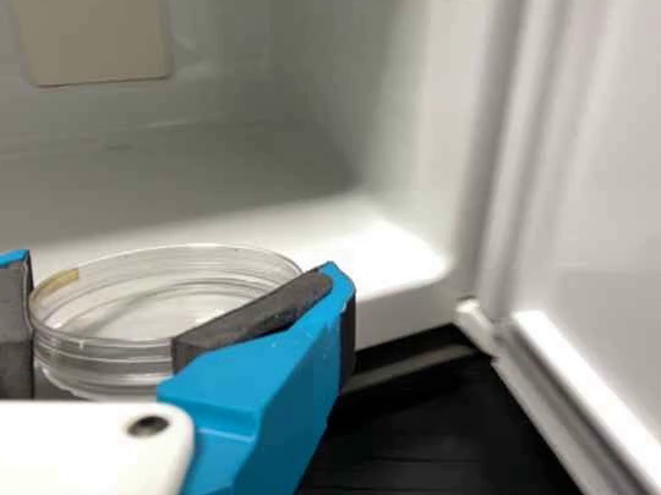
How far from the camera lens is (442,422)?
12.44 inches

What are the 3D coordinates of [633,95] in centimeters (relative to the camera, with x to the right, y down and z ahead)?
(10.0, -5.0, 18.1)

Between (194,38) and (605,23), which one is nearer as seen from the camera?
(605,23)

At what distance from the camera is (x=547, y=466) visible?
29.2 centimetres

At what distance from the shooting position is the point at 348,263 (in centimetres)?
32.1

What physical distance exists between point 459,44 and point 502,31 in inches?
0.98

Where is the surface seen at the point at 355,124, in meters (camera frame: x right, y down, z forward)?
(0.018, -0.087, 0.383)

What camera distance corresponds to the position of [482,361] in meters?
0.357

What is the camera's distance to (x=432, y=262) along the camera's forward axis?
0.312 meters

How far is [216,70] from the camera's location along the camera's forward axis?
47.5cm

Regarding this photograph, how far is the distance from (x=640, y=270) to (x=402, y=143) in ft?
0.543

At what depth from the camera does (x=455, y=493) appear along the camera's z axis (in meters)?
0.277

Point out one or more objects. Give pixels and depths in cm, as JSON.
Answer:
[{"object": "incubator", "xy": [310, 223], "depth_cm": 36.7}]

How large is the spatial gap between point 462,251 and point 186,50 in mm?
301

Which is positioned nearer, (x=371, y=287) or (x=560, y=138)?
(x=560, y=138)

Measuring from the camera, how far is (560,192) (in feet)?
0.743

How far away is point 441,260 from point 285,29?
259 millimetres

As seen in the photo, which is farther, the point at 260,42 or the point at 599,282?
the point at 260,42
